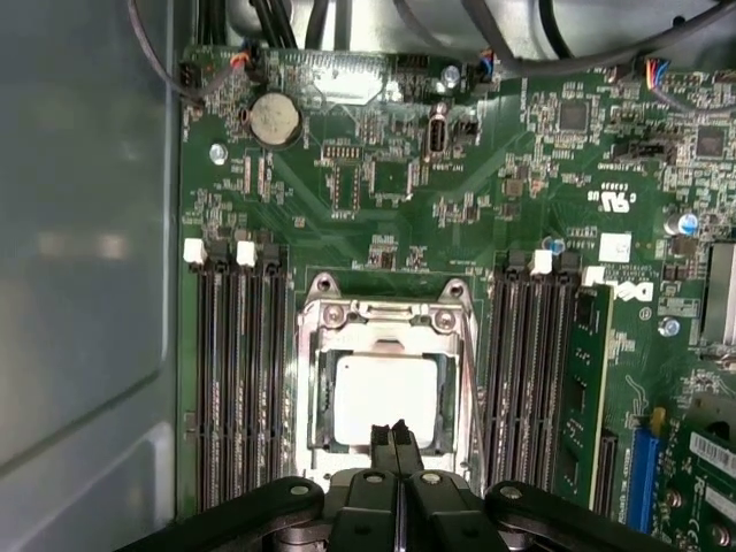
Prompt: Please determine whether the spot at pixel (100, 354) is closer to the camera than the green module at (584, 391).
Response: yes

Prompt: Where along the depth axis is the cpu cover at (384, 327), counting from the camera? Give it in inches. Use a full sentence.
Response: Relative to the camera, the cpu cover at (384, 327) sits at a depth of 7.4 inches.

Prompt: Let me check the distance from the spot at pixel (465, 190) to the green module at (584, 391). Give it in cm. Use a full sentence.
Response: The estimated distance from the green module at (584, 391) to the spot at pixel (465, 190) is 9.3 centimeters.

